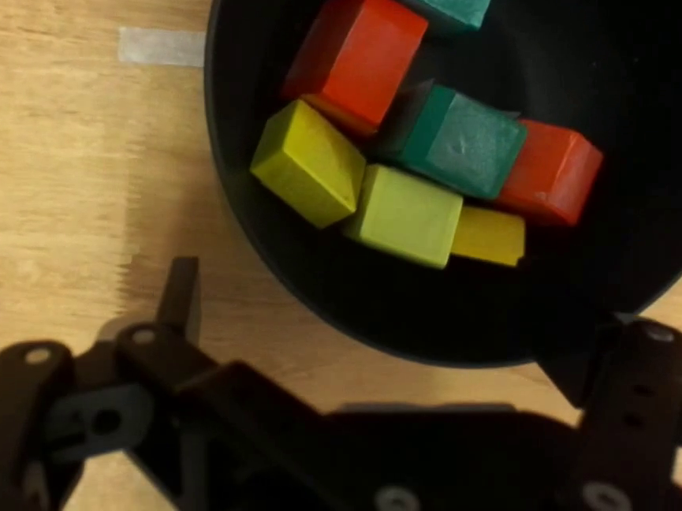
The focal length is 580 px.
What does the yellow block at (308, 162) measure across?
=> Something like 0.041 metres.
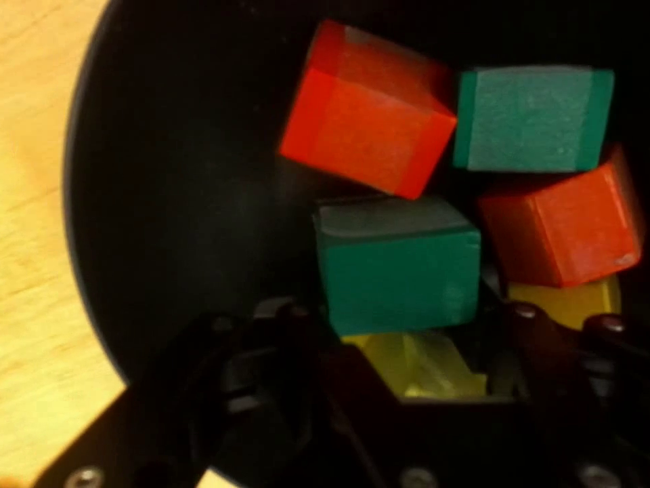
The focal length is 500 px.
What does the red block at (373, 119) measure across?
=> Something like 0.038 metres.
